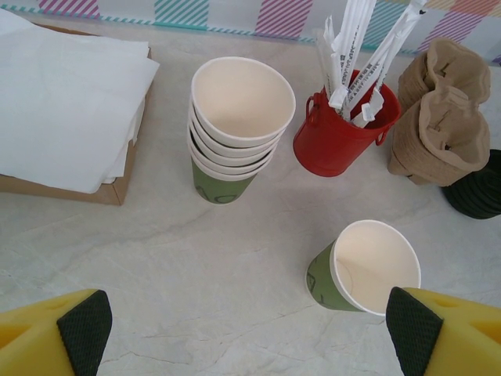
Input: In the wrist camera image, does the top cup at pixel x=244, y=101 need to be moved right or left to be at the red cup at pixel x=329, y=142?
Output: right
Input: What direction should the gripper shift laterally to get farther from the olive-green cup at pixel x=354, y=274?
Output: left
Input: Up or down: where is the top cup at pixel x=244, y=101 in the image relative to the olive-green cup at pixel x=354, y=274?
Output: up
